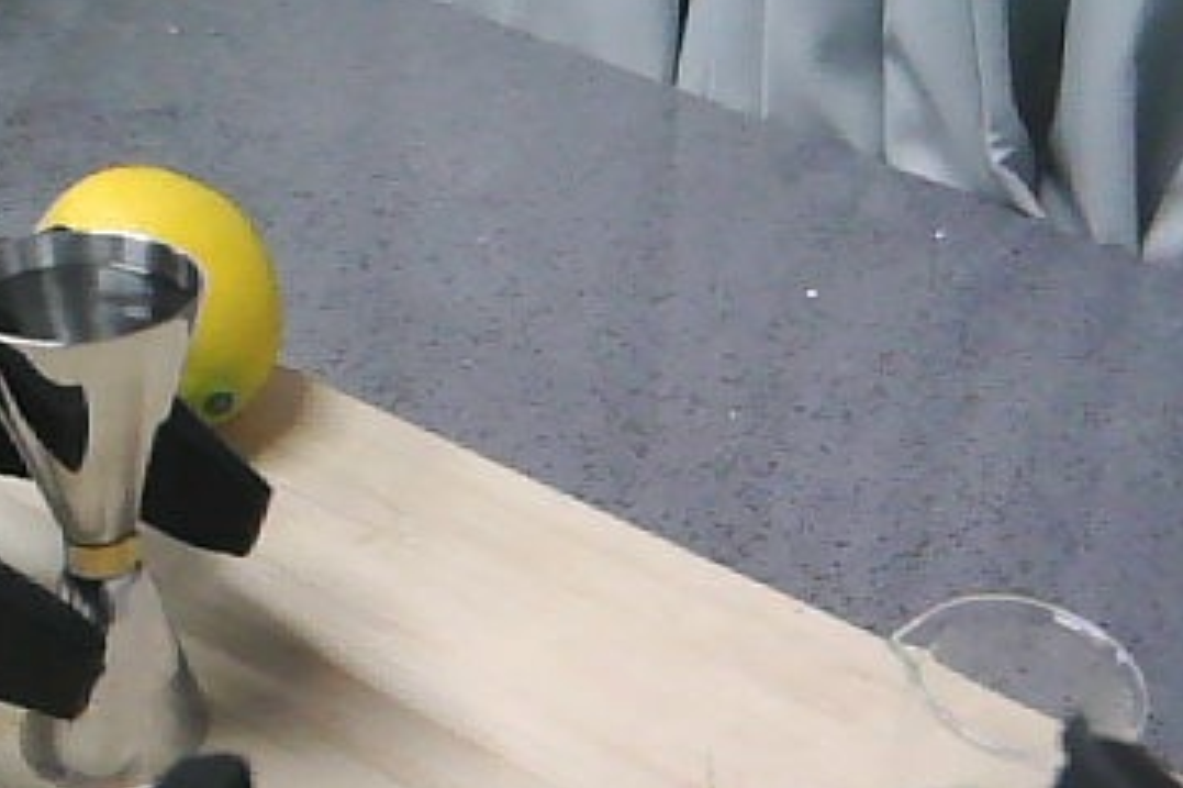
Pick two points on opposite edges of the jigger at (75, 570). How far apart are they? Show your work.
Physical span ≈ 12.1 cm
Edge pixels: (71, 231), (79, 785)
Span in the image = √((79 - 71)² + (785 - 231)²) = 554 px
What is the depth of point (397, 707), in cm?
38.5
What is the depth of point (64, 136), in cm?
67.6
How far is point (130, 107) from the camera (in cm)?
70.9
